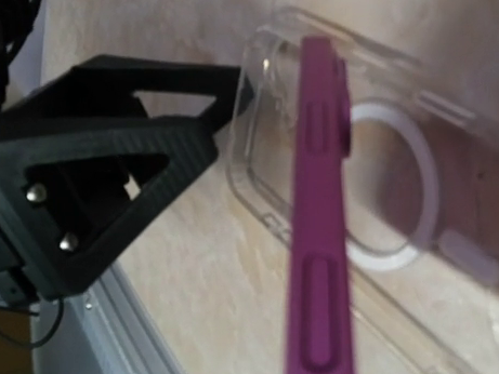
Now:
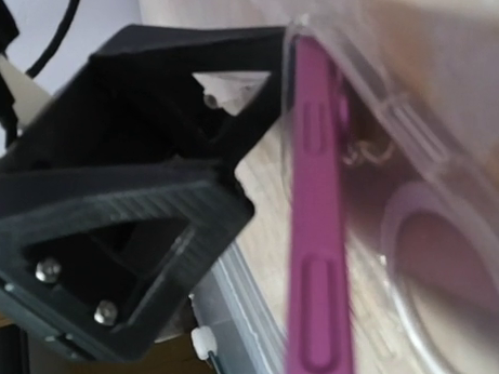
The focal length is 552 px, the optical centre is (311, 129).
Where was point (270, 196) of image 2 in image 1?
[184, 218]
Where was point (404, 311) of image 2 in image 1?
hidden
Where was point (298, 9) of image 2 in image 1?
[251, 48]
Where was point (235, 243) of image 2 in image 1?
[125, 288]
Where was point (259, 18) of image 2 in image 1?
[207, 63]
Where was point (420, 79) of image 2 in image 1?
[349, 77]
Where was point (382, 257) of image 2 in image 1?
hidden
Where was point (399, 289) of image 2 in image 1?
hidden
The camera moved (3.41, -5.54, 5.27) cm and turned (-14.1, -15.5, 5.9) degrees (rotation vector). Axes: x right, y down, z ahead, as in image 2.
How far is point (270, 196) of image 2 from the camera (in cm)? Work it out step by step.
In image 1: (184, 218)
Lens distortion: small
Without the rotation = (184, 218) rotated by (14.1, 15.5, -5.9) degrees = (339, 85)
Shift in y = 85 - 196 = -111 px
Pixels from centre = 85 - 129 = -44 px
Depth = (focal length * move down - pixels from centre * move ahead) / shift = (552 * (-5.54) - (-44) * 5.27) / (-111) = (-3058.08 - (-231.88)) / (-111) = -2826.2 / (-111) = 25.5 cm
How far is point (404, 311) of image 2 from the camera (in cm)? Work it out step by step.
In image 1: hidden, so can't triangulate
Depth by eye: about 14.1 cm
